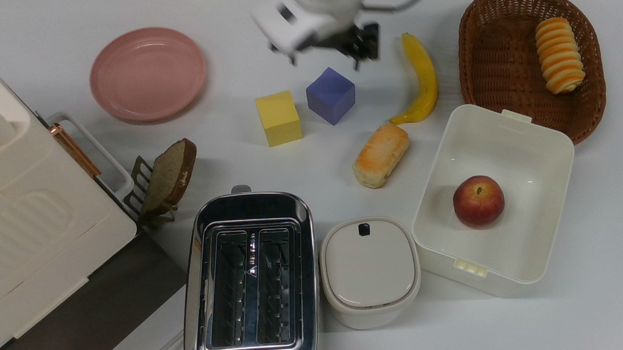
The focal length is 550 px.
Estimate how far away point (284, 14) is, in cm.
60.0
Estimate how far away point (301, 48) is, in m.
0.737
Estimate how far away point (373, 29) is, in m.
0.714
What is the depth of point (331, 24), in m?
0.614
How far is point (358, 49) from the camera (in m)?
0.767
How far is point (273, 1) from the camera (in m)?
0.602
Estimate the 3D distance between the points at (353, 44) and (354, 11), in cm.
12.8
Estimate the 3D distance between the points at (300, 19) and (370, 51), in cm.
16.6
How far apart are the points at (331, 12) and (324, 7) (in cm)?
1.2
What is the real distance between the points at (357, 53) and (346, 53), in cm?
1.7
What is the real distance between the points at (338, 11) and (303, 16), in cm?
3.9
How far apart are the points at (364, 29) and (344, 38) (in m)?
0.046
